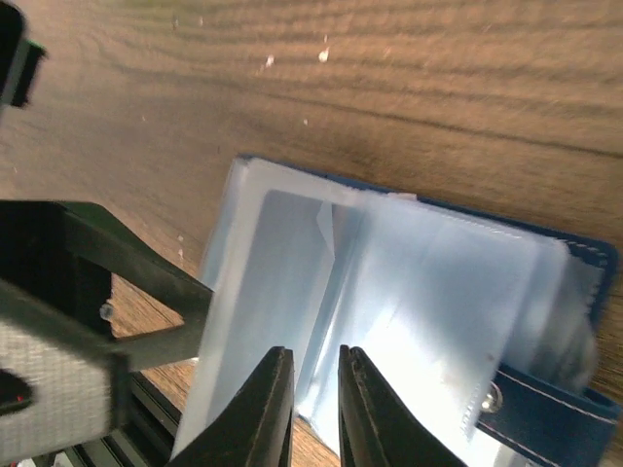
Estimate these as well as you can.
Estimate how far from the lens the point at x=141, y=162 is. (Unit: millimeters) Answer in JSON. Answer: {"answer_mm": 250}
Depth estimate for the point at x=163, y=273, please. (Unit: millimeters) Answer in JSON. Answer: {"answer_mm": 116}
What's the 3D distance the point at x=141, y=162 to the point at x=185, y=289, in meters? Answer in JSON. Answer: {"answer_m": 0.167}
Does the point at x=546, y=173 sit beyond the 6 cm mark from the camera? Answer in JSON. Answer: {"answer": true}
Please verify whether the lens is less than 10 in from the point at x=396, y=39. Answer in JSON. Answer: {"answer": true}
